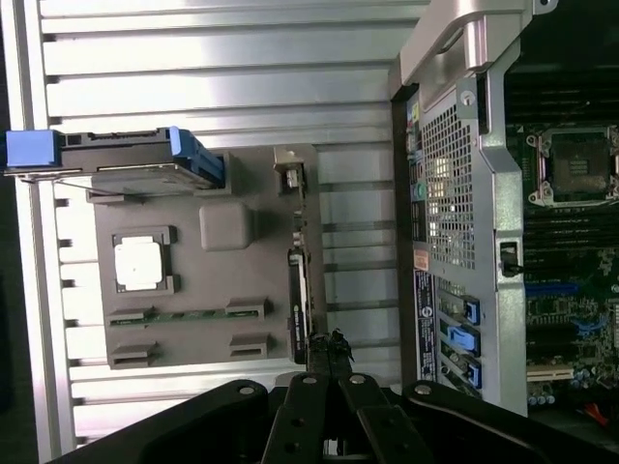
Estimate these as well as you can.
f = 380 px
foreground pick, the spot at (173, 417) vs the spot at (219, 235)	the spot at (173, 417)
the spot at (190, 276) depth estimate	14.6 inches
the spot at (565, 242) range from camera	14.4 inches
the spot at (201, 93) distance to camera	14.7 inches
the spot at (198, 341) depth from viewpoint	14.6 inches
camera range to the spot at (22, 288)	15.2 inches
